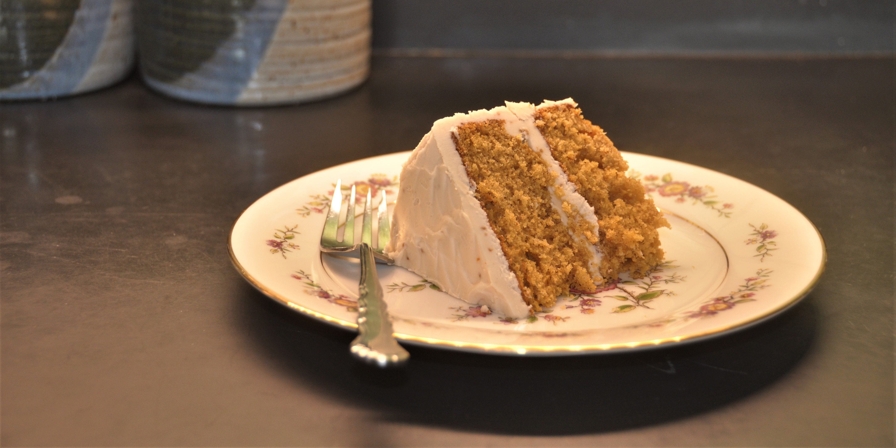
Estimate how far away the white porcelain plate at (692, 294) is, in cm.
55.0
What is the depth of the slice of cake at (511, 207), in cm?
56.7
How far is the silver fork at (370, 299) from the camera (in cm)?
52.7
